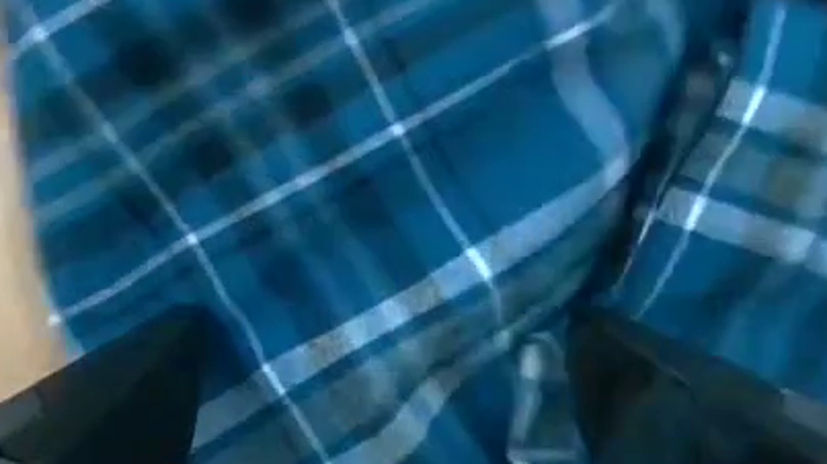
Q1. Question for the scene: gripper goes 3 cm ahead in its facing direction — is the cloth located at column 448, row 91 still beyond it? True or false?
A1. False

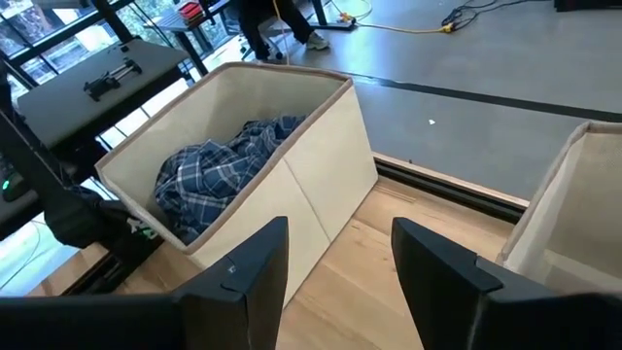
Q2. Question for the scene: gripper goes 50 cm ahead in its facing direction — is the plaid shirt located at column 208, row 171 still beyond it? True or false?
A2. False

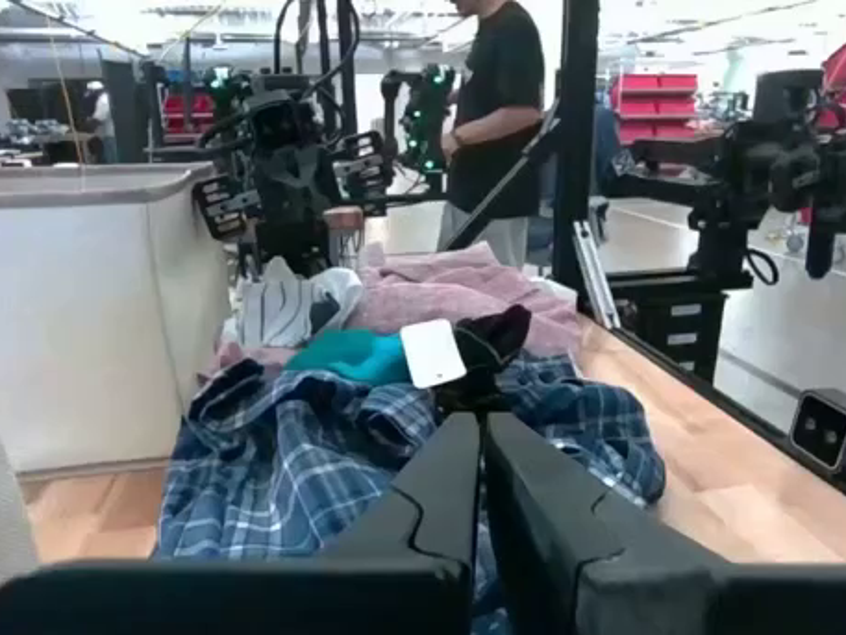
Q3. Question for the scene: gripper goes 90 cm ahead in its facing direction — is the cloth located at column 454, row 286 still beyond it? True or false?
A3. False

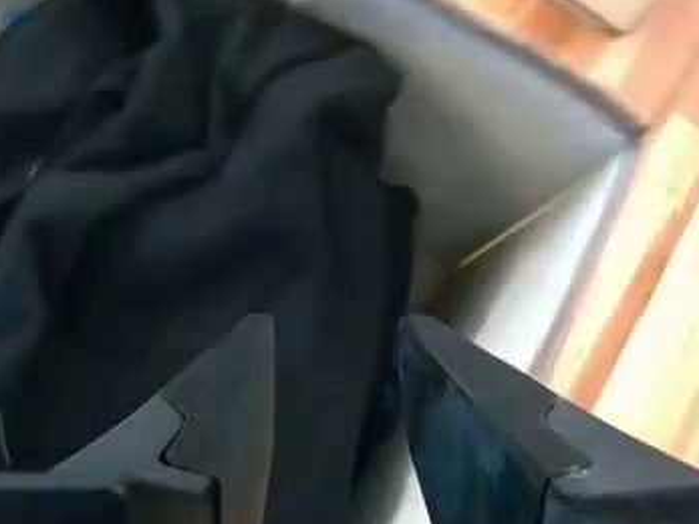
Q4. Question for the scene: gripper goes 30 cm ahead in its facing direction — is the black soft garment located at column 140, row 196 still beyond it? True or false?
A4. False

